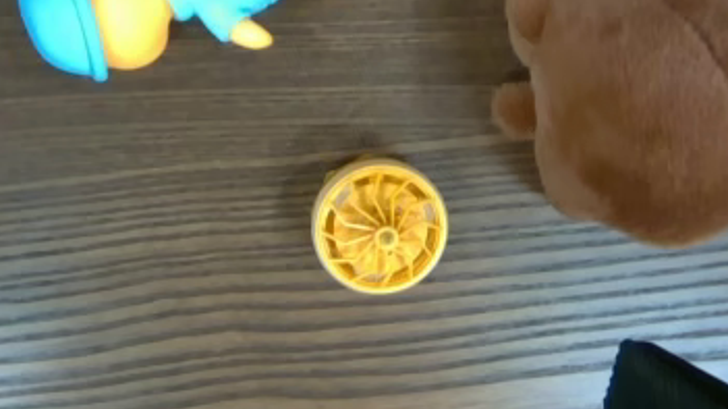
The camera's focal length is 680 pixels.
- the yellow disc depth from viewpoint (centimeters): 25.1
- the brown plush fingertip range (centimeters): 15.0
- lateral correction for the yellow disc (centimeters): 3.6 right
